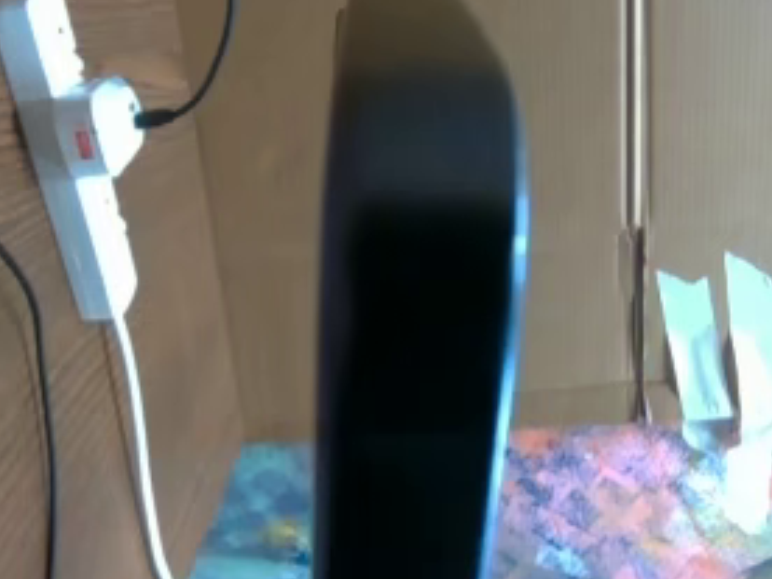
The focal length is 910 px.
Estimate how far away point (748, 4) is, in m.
0.843
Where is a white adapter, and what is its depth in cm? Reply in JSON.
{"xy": [79, 113], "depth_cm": 51.3}
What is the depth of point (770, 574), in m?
1.052
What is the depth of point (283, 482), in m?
1.056
